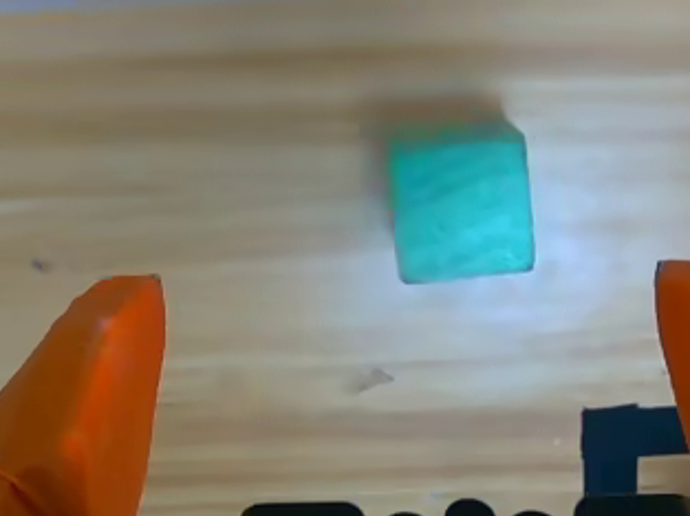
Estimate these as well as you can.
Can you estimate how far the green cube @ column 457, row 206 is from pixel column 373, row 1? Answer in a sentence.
I'd say 7.4 centimeters.
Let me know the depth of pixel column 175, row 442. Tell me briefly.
Approximately 32.3 centimeters.
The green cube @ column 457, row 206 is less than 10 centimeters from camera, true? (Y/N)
N.
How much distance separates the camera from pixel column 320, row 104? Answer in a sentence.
Pixel column 320, row 104 sits about 28.3 centimeters away.
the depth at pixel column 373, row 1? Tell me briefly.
Somewhere near 27.3 centimeters.
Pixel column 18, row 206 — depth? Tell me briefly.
Estimated at 29.9 centimeters.
